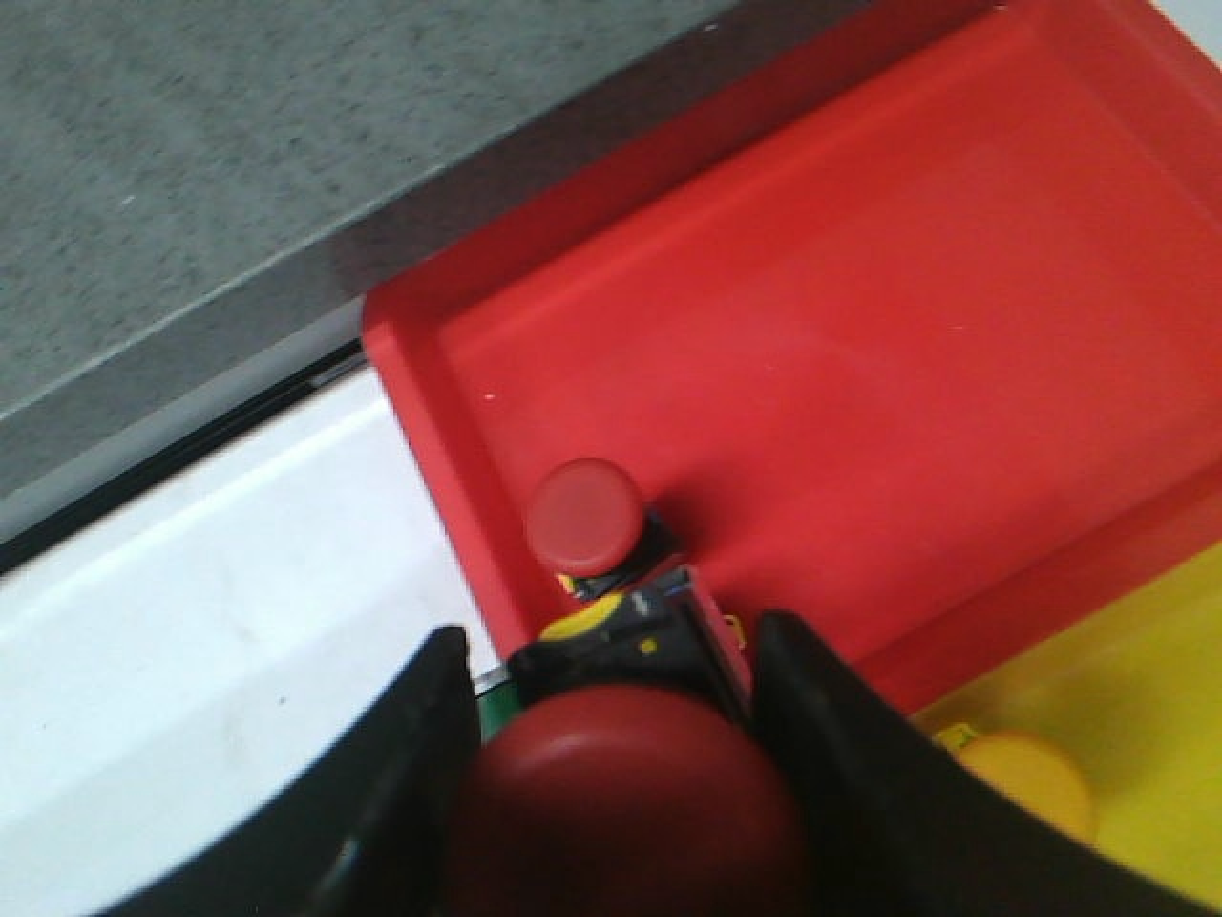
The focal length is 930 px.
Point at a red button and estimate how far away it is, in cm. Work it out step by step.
Location: (587, 507)
Endpoints: (542, 561), (627, 476)
Size in pixels = sqrt((627 - 542)^2 + (561 - 476)^2) = 120 px
True size: about 3.7 cm
Depth = focal length * true size / size in pixels = 930 * 3.7 / 120 = 28.7 cm
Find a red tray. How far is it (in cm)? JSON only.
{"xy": [902, 358], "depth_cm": 36.1}
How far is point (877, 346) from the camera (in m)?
0.364
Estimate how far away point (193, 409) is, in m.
0.402
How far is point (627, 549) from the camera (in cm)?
28.4
